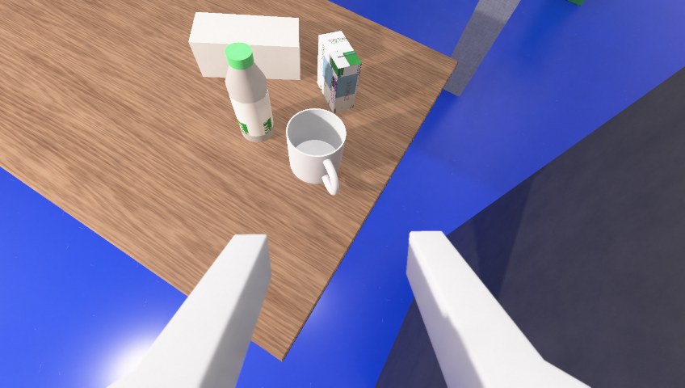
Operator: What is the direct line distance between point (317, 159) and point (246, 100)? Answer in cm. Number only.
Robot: 11.6
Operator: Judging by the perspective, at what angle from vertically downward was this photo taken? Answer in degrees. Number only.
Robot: 27
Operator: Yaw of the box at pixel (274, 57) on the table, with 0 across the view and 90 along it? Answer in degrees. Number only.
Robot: 4
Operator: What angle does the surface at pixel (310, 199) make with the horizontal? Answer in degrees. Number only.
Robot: 0
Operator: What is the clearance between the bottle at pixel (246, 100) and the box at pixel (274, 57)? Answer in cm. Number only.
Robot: 8.3
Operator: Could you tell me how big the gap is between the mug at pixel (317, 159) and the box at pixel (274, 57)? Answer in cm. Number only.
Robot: 13.2
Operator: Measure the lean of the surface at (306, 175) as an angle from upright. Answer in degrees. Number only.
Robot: 1
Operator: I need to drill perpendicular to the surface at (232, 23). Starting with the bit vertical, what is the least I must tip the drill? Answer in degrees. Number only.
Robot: 0
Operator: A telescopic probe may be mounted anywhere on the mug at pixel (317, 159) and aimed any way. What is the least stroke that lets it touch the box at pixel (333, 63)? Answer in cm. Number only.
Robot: 6.2
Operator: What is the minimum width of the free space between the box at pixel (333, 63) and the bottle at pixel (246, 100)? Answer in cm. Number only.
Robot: 10.0
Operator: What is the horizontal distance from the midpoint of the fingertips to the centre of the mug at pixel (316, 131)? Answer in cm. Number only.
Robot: 21.3
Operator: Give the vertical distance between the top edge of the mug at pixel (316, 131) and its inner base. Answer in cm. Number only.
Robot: 6.7
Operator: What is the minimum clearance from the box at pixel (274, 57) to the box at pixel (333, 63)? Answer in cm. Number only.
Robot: 3.0
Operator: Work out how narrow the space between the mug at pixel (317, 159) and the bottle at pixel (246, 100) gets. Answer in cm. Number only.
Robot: 4.3
